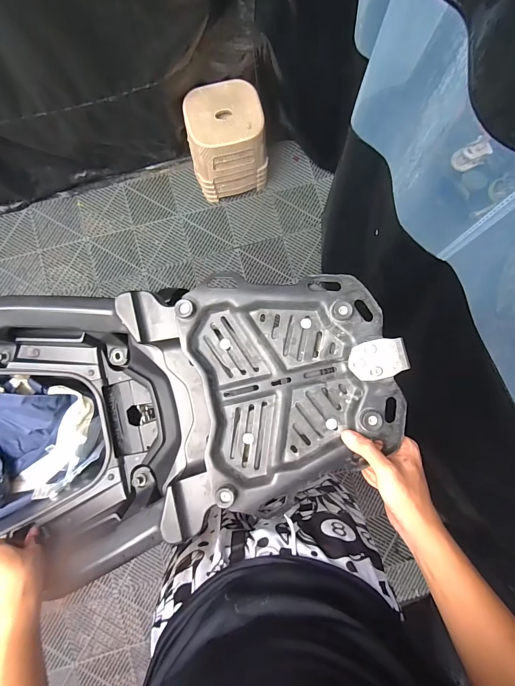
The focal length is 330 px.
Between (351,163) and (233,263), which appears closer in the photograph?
(351,163)

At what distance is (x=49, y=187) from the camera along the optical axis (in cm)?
136.5

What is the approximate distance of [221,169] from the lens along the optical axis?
1.229 m

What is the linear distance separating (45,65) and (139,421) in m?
0.962

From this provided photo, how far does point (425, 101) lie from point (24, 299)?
2.360 feet

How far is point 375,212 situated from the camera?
84.5 centimetres

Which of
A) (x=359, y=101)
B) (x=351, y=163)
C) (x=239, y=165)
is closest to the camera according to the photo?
(x=359, y=101)

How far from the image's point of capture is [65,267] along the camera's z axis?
1.405 meters

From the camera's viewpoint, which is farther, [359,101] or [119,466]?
[359,101]

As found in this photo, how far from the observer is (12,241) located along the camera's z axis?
141.2 centimetres

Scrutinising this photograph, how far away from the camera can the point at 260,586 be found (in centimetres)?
41.2

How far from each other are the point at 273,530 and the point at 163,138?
1390 millimetres

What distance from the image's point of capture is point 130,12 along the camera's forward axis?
82.8 cm

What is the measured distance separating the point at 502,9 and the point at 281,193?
1112mm

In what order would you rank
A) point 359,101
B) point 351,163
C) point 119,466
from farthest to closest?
point 351,163, point 359,101, point 119,466

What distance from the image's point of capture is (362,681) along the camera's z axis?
0.951 feet

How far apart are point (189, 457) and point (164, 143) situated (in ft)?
4.340

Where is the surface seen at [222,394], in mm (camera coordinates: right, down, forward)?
(-43, 64, 411)

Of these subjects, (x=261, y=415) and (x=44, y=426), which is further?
(x=44, y=426)

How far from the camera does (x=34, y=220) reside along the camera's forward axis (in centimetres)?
140.7

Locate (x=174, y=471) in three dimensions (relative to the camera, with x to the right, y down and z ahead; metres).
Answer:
(-0.115, 0.179, 0.462)

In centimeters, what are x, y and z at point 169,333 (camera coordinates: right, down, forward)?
(-11.4, -1.2, 43.3)

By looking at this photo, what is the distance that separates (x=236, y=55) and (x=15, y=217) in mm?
1085
